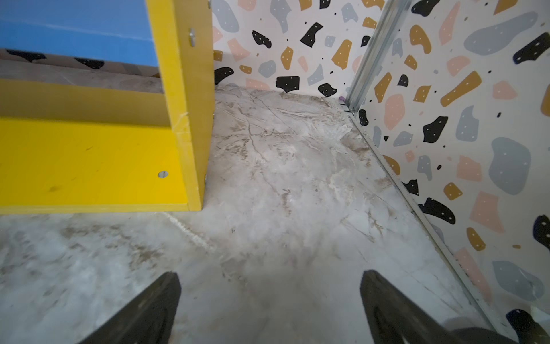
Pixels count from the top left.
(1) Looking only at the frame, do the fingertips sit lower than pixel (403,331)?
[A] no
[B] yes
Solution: [A] no
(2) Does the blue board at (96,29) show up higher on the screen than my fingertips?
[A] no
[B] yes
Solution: [B] yes
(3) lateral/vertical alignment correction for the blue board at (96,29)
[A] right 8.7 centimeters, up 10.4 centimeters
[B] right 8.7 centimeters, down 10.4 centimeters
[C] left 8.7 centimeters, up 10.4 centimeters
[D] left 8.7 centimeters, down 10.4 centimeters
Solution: [C] left 8.7 centimeters, up 10.4 centimeters
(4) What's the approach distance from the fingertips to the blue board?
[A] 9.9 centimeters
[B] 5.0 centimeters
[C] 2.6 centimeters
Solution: [B] 5.0 centimeters
